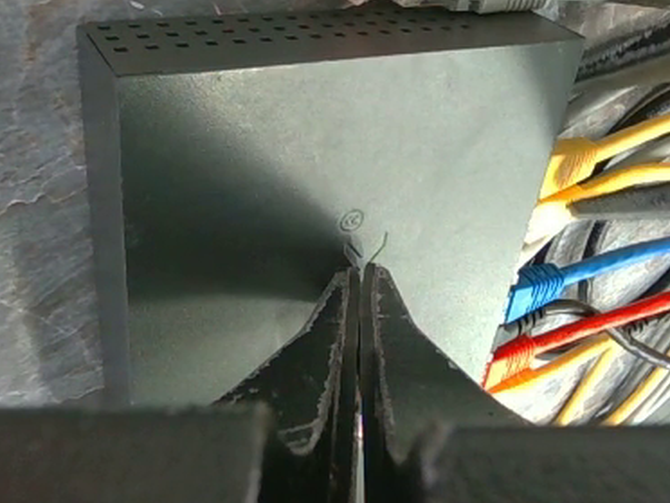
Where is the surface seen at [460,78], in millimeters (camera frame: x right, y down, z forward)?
(24, -33, 134)

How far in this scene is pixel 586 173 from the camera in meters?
0.190

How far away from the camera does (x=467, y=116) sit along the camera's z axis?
0.463 feet

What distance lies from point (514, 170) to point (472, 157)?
0.015 meters

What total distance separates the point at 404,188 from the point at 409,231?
0.040ft

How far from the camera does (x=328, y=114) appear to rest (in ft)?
0.402

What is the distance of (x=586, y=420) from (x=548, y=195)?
232 mm

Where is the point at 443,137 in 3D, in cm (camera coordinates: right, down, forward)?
(2.2, -2.3, 14.1)

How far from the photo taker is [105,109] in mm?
109

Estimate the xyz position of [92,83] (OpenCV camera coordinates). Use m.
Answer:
(-0.039, -0.027, 0.114)

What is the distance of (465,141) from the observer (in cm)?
14.5

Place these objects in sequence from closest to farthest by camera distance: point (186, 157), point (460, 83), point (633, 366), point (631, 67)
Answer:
point (186, 157) → point (460, 83) → point (631, 67) → point (633, 366)

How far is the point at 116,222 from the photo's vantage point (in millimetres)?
119

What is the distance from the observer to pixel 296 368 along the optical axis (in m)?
0.095

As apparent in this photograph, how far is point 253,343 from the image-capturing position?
0.146 metres

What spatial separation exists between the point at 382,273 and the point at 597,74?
0.257ft

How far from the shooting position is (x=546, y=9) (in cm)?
17.6

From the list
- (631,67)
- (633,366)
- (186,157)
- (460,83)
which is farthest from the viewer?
(633,366)

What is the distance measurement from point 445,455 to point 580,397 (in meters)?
0.343

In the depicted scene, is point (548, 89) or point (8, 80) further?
point (548, 89)

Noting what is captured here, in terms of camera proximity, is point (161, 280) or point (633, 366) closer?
point (161, 280)

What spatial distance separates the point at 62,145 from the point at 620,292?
0.255m

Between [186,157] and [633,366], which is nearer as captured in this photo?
[186,157]
